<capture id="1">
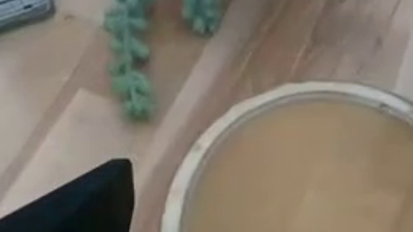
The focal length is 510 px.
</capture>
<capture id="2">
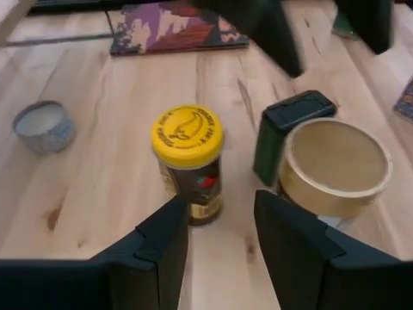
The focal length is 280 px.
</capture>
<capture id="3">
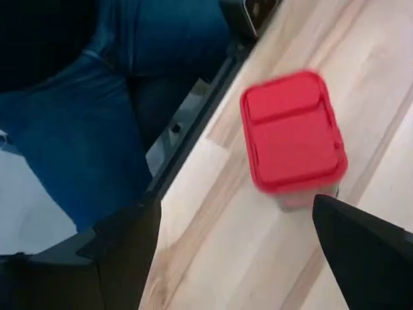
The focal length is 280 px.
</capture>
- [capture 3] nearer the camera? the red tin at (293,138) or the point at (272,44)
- The red tin at (293,138).
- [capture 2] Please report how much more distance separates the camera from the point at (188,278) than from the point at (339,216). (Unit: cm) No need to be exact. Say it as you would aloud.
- Seven centimetres.
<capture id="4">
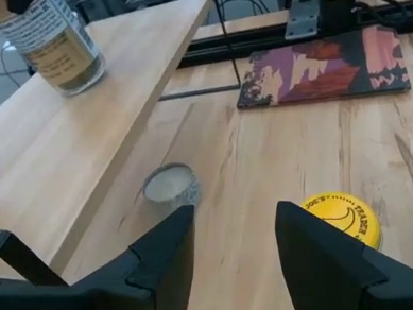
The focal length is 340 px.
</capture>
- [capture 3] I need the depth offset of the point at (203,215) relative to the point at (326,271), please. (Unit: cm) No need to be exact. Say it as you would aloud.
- Five centimetres.
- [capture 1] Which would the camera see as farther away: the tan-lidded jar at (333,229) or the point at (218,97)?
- The point at (218,97).
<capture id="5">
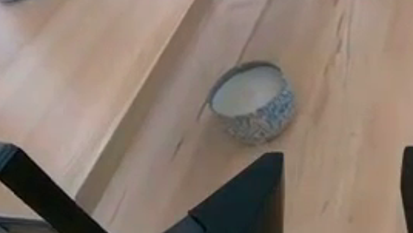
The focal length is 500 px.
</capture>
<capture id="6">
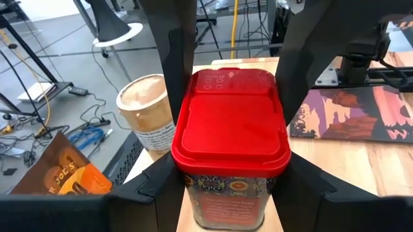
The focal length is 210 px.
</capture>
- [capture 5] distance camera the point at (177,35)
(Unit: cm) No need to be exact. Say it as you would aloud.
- Twenty-four centimetres.
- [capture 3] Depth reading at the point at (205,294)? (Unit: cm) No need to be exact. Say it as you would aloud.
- Twenty-one centimetres.
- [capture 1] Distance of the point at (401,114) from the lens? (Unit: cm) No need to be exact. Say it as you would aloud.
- Nine centimetres.
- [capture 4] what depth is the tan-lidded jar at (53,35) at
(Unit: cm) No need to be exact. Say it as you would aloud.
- Twenty-eight centimetres.
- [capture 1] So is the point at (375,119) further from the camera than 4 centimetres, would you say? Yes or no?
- Yes.
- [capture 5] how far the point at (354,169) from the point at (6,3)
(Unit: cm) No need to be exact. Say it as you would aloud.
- Twenty-five centimetres.
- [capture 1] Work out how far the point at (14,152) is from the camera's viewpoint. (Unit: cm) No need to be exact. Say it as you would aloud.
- Twenty-three centimetres.
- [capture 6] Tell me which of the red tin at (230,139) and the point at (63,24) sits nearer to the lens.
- The red tin at (230,139).
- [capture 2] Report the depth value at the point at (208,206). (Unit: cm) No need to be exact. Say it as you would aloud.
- Twenty-two centimetres.
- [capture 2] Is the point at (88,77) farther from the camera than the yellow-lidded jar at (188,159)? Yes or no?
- Yes.
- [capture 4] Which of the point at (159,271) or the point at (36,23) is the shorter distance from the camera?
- The point at (159,271).
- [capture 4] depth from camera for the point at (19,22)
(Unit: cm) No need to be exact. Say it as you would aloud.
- Twenty-seven centimetres.
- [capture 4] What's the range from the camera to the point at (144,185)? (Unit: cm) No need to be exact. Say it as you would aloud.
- Thirty-eight centimetres.
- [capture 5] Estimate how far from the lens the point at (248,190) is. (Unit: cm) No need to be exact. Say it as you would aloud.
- Nine centimetres.
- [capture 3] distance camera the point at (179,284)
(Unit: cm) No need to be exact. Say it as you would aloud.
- Twenty-two centimetres.
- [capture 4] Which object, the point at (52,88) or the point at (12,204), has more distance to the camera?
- The point at (52,88).
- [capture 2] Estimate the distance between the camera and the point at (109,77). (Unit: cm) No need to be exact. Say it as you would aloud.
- Forty centimetres.
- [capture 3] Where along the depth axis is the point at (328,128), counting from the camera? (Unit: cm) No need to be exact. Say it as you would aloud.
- Fourteen centimetres.
